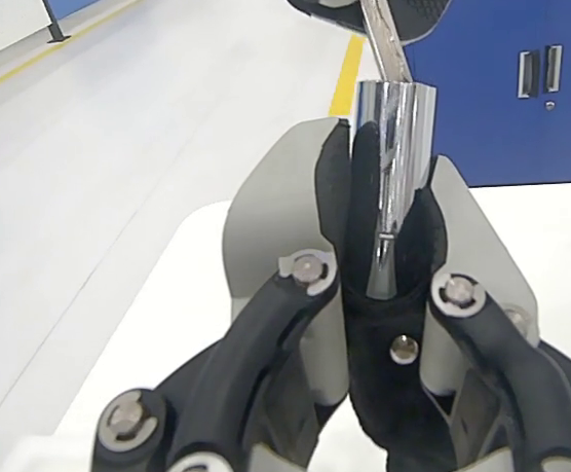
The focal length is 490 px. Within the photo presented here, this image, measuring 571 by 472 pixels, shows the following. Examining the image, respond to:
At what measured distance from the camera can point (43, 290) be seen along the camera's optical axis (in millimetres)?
1630

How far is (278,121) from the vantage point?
2194 millimetres

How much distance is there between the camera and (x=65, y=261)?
1726mm

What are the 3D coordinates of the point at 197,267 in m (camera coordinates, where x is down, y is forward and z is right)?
(0.035, 0.597, -0.098)

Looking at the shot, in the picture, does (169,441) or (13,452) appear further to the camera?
(13,452)

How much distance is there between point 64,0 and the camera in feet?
13.34

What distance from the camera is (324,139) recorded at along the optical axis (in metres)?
0.11

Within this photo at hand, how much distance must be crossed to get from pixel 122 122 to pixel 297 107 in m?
0.88

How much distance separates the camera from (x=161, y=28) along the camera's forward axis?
3.81 m

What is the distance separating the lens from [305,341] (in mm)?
88

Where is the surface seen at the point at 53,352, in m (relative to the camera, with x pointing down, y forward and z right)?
(0.291, 1.419, -0.584)

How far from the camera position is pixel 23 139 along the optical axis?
2.60 meters

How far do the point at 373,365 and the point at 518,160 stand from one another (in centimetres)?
117.4

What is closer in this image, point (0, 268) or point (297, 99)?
point (0, 268)

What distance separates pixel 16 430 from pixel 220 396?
4.511 feet

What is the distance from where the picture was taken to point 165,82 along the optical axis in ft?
9.37

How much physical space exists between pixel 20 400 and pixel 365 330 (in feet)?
4.63

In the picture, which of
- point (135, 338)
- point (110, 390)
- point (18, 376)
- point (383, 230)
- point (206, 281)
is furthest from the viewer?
point (18, 376)

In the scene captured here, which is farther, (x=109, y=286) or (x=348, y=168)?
(x=109, y=286)

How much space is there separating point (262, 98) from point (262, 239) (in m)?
2.42

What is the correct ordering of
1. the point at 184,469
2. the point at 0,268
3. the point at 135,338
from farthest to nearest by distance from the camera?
the point at 0,268, the point at 135,338, the point at 184,469

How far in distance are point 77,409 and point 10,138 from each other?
2549mm

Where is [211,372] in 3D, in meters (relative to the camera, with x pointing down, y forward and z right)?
(0.021, 0.081, -0.011)
